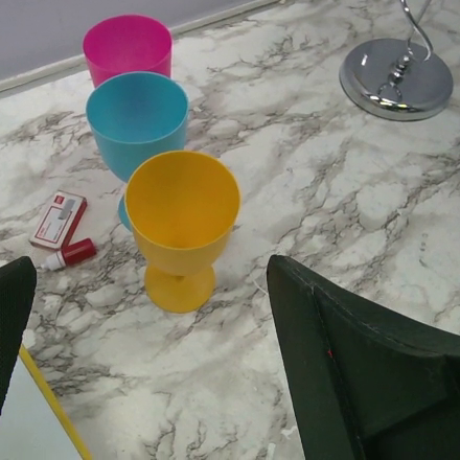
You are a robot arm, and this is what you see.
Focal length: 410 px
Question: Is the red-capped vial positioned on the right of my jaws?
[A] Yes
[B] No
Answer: B

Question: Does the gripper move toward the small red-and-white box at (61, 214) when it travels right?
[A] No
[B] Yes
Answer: A

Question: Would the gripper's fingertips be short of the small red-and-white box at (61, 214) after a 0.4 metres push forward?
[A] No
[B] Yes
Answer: A

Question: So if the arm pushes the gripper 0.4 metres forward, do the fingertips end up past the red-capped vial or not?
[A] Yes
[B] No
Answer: A

